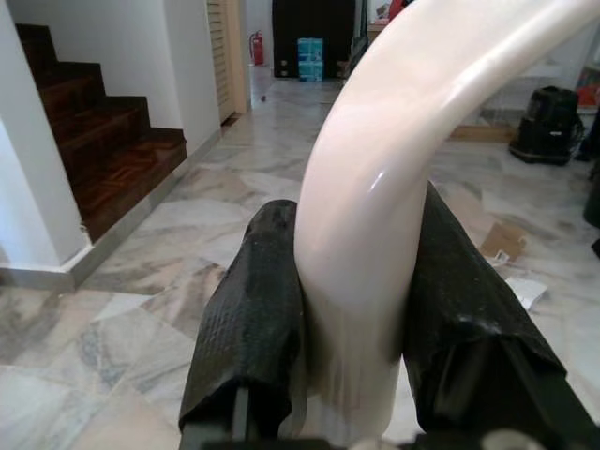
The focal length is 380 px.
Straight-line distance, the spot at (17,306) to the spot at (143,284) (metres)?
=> around 0.373 metres
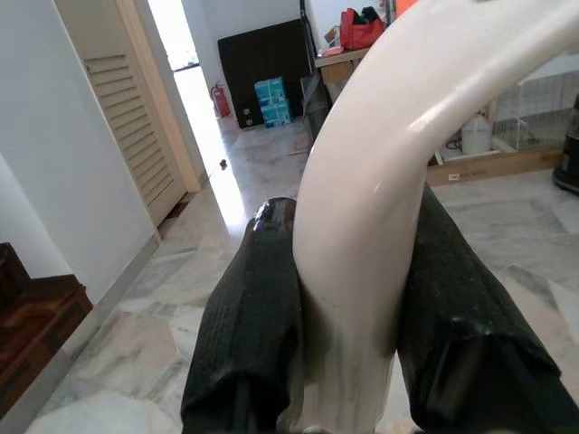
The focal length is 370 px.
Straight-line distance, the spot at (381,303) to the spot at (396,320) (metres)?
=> around 0.007 metres
